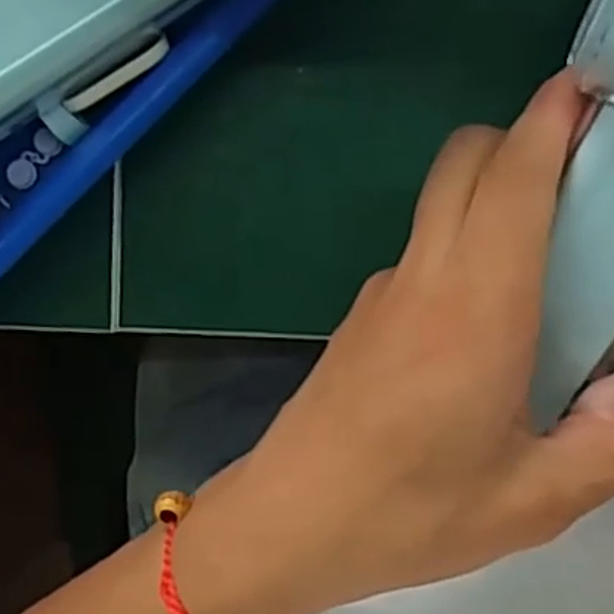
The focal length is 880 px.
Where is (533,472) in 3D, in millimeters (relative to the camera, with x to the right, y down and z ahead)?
(51, 38, 205)

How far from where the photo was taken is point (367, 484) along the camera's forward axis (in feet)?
0.672

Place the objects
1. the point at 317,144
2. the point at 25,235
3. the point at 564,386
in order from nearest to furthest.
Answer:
the point at 564,386, the point at 25,235, the point at 317,144

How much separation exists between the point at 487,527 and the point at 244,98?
0.169 metres

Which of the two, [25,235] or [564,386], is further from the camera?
[25,235]

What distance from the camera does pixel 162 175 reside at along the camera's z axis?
0.306 meters

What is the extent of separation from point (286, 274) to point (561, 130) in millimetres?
126

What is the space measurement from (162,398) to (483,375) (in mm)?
279

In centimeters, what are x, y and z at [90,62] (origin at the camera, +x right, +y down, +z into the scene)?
(-6.8, -7.7, 27.1)

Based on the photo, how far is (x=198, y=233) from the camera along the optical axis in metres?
0.310

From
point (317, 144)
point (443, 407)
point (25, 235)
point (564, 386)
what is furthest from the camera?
point (317, 144)

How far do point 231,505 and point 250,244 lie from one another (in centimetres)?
11.1

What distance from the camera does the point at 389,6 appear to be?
0.295m

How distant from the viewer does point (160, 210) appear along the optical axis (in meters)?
0.308

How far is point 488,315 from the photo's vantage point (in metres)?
0.196

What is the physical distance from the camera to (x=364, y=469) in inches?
8.09

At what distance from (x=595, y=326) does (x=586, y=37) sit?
69mm

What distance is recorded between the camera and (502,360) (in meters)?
0.198

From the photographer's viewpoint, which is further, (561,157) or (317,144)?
(317,144)

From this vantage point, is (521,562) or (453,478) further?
(521,562)

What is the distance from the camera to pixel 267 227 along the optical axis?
310mm

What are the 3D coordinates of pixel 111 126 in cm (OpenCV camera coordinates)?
(-6.2, -5.7, 27.5)

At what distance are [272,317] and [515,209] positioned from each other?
0.128 m
